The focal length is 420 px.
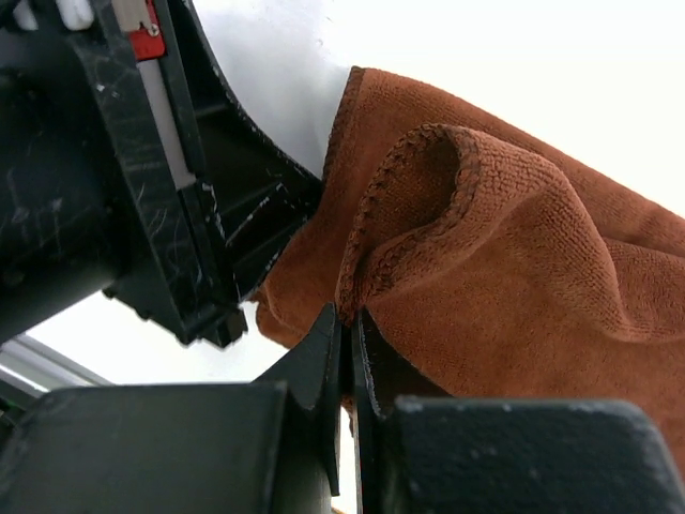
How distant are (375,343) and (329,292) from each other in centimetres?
10.2

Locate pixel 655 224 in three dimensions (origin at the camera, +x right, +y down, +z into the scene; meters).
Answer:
(0.132, -0.017, 0.181)

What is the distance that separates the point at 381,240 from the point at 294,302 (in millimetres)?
78

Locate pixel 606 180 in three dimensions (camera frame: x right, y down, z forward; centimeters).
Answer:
(10.9, -3.6, 17.8)

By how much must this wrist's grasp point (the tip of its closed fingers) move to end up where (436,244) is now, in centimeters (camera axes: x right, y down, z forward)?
(3.0, -2.4, -1.0)

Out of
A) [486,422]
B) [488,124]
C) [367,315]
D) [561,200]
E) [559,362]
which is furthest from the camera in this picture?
[559,362]

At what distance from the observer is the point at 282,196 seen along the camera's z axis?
0.545 feet

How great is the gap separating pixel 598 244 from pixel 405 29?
0.119 metres

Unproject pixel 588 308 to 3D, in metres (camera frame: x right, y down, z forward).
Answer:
(0.104, 0.020, 0.184)

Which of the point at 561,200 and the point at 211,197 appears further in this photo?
the point at 561,200

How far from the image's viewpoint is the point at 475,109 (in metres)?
0.177

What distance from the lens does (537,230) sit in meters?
0.163

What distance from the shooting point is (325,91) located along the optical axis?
0.189m

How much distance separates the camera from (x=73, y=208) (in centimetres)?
8.7

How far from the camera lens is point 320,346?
0.102 meters

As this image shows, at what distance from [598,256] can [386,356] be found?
118mm

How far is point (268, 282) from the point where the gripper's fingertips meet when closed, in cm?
7.1

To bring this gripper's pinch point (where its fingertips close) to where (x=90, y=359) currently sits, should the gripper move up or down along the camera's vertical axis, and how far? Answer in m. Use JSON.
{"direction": "down", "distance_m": 0.041}

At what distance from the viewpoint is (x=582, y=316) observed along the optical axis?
0.617 ft

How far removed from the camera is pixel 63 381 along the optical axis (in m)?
0.259

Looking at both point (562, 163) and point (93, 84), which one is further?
point (562, 163)

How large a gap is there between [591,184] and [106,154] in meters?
0.179

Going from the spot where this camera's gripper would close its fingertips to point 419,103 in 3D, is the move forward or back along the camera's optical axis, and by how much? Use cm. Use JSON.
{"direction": "forward", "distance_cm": 2.6}

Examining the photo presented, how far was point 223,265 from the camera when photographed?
4.86 inches

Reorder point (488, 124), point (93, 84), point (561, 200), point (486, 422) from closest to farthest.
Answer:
point (486, 422) → point (93, 84) → point (561, 200) → point (488, 124)

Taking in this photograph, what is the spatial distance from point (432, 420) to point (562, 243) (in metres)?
0.154

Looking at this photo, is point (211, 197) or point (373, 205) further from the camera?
point (373, 205)
